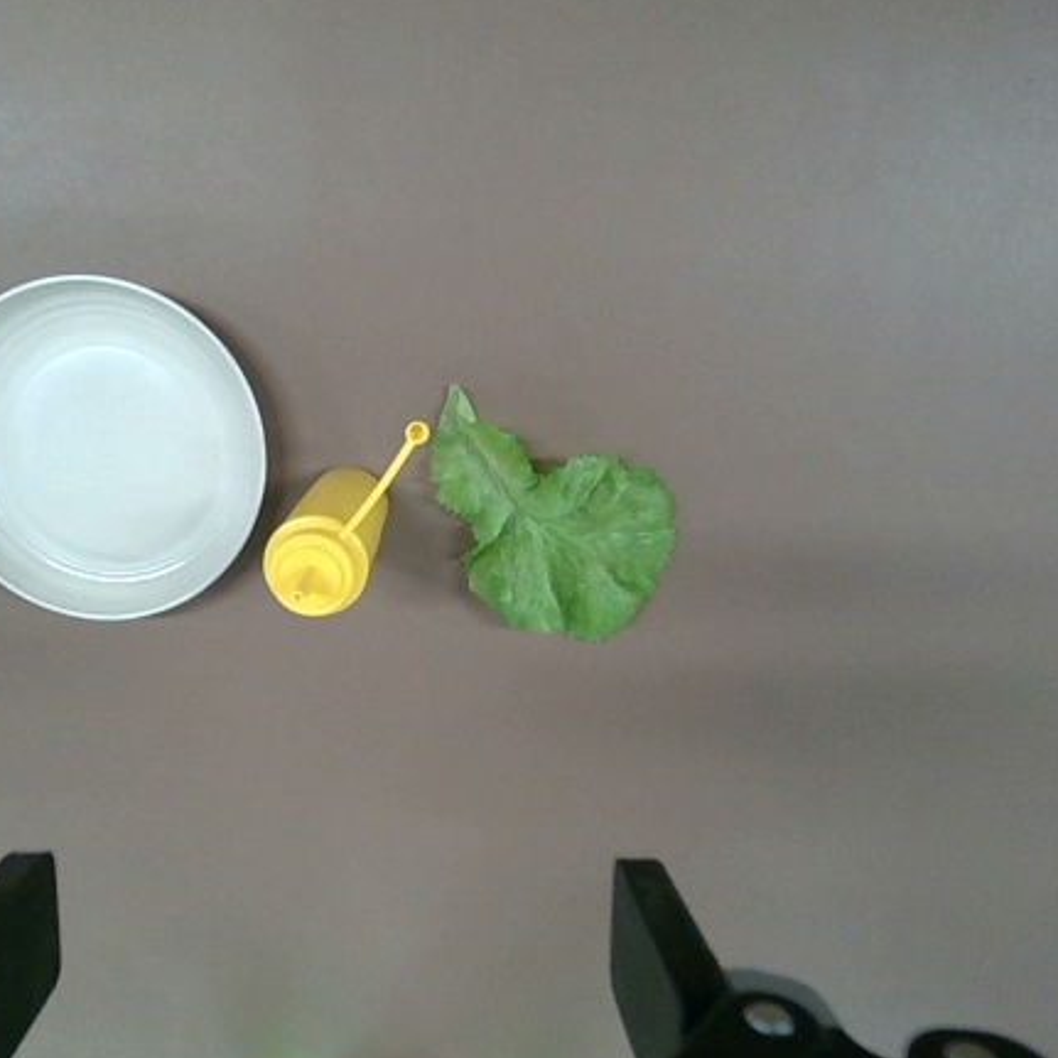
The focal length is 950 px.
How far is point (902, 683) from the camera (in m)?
0.57
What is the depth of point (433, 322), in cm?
53.5
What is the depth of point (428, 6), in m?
0.49
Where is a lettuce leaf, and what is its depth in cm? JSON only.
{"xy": [573, 551], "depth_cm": 54.8}
